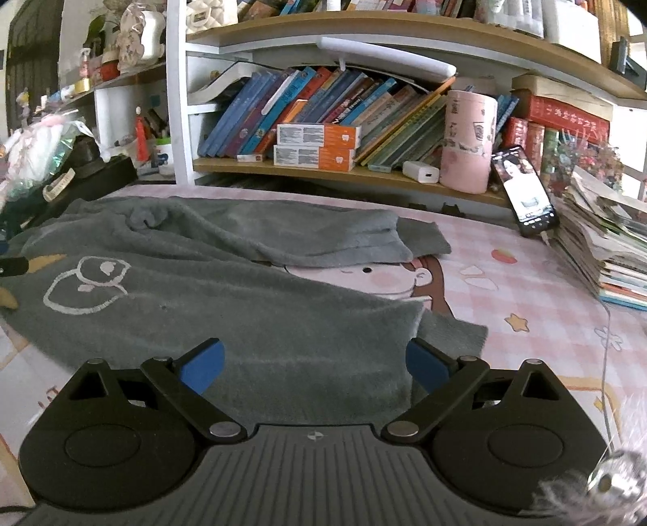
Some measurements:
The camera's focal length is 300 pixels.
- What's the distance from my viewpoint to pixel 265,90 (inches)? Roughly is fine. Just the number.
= 21
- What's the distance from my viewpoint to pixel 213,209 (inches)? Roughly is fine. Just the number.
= 16
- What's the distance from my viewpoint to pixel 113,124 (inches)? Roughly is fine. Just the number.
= 28
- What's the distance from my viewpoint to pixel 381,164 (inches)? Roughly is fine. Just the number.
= 20
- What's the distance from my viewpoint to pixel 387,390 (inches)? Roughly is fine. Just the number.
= 6
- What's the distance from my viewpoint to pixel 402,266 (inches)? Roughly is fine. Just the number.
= 12
